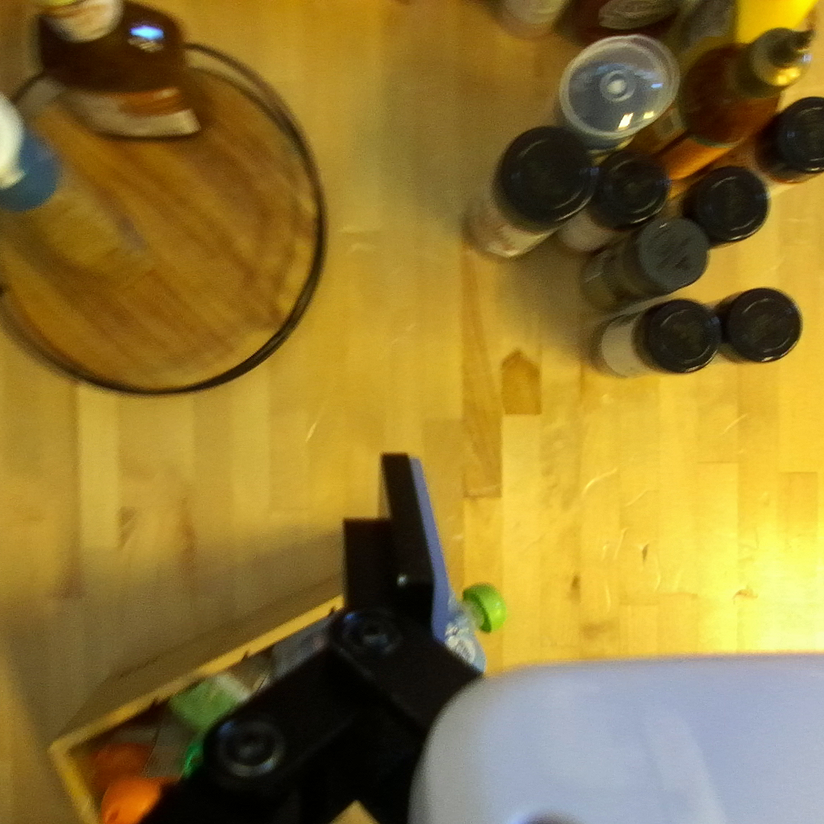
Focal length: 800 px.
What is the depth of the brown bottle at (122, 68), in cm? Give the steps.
True size ≈ 7.9 cm
Edges: (44, 68), (186, 68)
Size in the image = 186 − 44 = 142 px
Distance = focal length × true size / size in the image = 800 × 7.9 / 142 = 44.5 cm
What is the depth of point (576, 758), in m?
0.07
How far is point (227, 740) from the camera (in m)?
0.10
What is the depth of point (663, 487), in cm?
58.0
